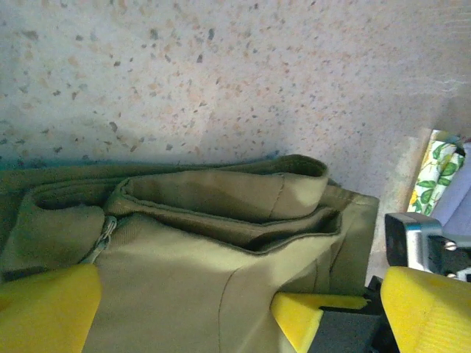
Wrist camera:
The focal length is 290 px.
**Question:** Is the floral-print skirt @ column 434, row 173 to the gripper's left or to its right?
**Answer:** Right

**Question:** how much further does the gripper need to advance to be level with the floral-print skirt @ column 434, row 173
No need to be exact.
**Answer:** 11in

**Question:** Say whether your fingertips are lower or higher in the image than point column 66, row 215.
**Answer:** Lower

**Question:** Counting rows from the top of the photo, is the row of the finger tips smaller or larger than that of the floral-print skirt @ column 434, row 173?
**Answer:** Larger

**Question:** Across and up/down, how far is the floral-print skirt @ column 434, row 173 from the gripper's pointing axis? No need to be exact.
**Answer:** 10in right / 4in down

